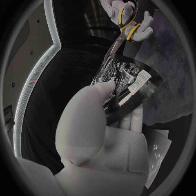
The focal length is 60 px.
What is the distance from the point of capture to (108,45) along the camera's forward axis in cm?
100.5

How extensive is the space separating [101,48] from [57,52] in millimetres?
1187

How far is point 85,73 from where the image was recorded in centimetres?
82.3

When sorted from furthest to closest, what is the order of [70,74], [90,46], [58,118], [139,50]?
[90,46] > [70,74] > [58,118] > [139,50]

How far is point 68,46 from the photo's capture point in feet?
3.73

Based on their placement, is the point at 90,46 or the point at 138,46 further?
the point at 90,46

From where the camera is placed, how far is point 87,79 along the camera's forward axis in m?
0.79

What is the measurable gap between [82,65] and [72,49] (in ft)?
2.08

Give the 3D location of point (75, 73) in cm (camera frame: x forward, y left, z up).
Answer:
(83.0, 36.9, 32.9)

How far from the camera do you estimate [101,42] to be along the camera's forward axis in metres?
1.01

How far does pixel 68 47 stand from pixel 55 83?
0.96m

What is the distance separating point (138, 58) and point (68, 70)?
0.99 meters

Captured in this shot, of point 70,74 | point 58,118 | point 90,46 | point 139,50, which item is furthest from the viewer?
point 90,46

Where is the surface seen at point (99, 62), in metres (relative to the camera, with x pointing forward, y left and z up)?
(0.916, -0.022, 0.520)

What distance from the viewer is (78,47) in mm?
1088

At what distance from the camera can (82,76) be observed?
810mm

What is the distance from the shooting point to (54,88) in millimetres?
731

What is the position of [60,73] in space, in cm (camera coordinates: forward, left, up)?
(83.0, 69.0, 35.2)

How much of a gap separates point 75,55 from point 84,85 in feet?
2.30

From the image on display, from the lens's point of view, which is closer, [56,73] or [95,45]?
[56,73]

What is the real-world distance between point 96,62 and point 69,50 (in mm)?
820

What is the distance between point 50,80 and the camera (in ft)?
2.58
